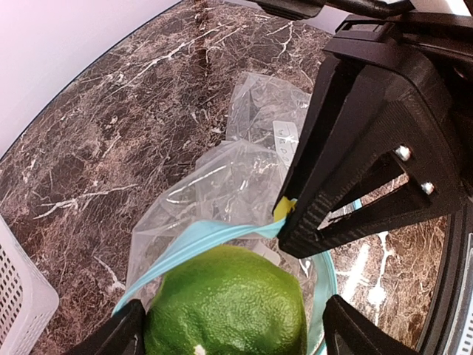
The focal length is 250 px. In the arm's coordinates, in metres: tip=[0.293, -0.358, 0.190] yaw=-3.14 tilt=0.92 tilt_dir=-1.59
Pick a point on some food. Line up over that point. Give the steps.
Food: pixel (227, 302)
Where the gripper would land: (236, 313)
Offset right in the image: about -0.004 m
Offset up in the image: about 0.004 m
Image right, in the arm's axes = (cos(yaw), sin(yaw)) = (cos(-3.14), sin(-3.14)) = (-1.000, -0.002)
Image up, in the arm's axes = (-sin(yaw), cos(yaw)) = (0.002, -1.000)
Move = offset right * image right + offset up * image up = -0.004 * (-1.000, -0.002) + 0.004 * (0.002, -1.000) = (0.004, -0.004) m
Target = tip + move = (0.293, -0.358) + (0.004, -0.004) = (0.297, -0.362) m
Length of the move = sqrt(0.004^2 + (-0.004)^2) = 0.006 m
Lined up before moving (within 0.02 m)? 0.006 < 0.02, so yes
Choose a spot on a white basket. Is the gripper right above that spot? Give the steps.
White basket: pixel (28, 299)
Where the gripper would land: (236, 313)
Offset right in the image: about -0.169 m
Offset up in the image: about -0.013 m (measured in the arm's xy plane; from this camera angle, the point appears above the landing spot)
Image right, in the arm's axes = (cos(yaw), sin(yaw)) = (cos(-3.14), sin(-3.14)) = (-1.000, -0.002)
Image up, in the arm's axes = (-sin(yaw), cos(yaw)) = (0.002, -1.000)
Move = offset right * image right + offset up * image up = -0.169 * (-1.000, -0.002) + (-0.013) * (0.002, -1.000) = (0.169, 0.013) m
Target = tip + move = (0.293, -0.358) + (0.169, 0.013) = (0.462, -0.345) m
Length of the move = sqrt(0.169^2 + 0.013^2) = 0.169 m
Lined up (within 0.02 m)? 0.169 >= 0.02, so no
